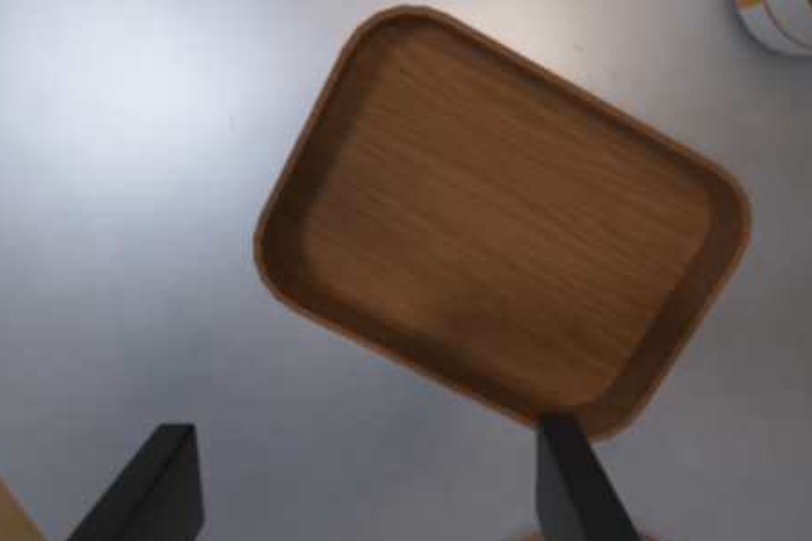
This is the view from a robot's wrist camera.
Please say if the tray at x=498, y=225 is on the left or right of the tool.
Right, as far as I can tell.
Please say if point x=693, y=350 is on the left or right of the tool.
Right, as far as I can tell.
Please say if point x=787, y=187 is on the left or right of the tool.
Right, as far as I can tell.
